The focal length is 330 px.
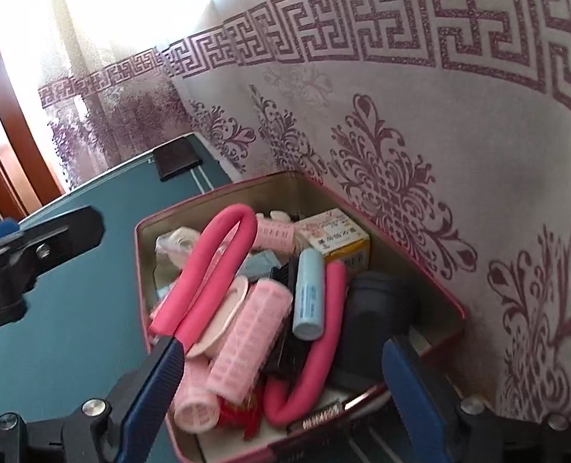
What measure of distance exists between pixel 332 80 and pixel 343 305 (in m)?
0.14

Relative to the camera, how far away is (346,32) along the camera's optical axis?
15.3 centimetres

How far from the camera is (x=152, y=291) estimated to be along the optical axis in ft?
0.85

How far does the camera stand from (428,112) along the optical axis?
0.13 m

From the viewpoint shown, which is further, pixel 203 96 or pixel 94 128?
pixel 94 128

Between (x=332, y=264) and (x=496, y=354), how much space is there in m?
0.12

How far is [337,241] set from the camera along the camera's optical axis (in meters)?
0.25

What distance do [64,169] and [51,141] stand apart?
0.254 feet

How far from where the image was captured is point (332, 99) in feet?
0.66

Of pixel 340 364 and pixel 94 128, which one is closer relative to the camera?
pixel 340 364

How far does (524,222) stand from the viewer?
10.9cm

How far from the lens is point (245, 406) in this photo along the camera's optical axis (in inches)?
6.83

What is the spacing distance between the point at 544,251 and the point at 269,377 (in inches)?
6.42

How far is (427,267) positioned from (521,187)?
104mm

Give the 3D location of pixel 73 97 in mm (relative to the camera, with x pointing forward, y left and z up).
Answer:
(572, 461, 302)

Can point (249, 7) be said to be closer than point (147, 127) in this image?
Yes

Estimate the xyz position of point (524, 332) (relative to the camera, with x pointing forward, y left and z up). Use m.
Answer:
(0.120, -0.113, -0.046)

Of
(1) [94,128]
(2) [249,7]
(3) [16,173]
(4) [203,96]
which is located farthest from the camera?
(3) [16,173]

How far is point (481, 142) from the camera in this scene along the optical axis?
0.374 ft

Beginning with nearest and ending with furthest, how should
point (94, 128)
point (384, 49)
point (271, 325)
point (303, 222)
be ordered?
point (384, 49)
point (271, 325)
point (303, 222)
point (94, 128)

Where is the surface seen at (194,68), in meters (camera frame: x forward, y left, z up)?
(0.347, 0.106, 0.195)

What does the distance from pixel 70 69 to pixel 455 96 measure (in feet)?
2.45

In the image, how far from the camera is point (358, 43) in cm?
14.9
